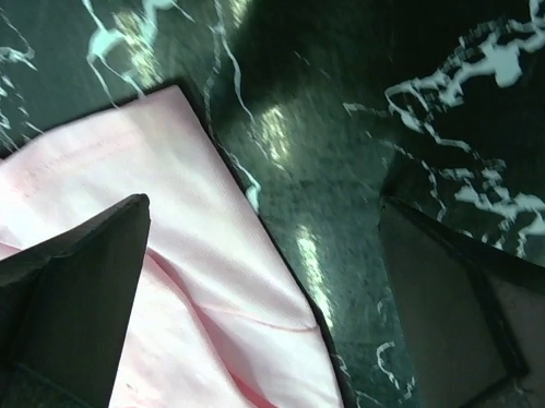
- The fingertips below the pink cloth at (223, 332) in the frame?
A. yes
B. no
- B. no
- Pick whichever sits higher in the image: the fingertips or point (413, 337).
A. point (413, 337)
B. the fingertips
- B. the fingertips
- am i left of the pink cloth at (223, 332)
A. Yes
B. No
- B. No
